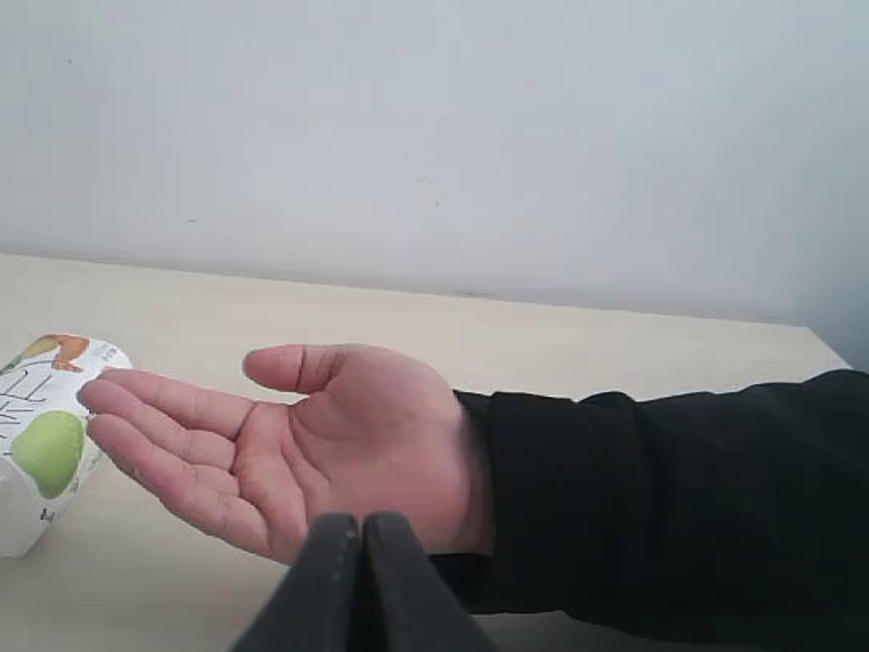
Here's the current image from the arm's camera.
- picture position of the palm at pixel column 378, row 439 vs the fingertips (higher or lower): higher
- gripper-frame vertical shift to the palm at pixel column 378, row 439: down by 5 centimeters
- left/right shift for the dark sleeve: right by 12 centimeters
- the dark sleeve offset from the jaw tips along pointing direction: 13 centimeters
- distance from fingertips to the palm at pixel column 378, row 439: 15 centimeters
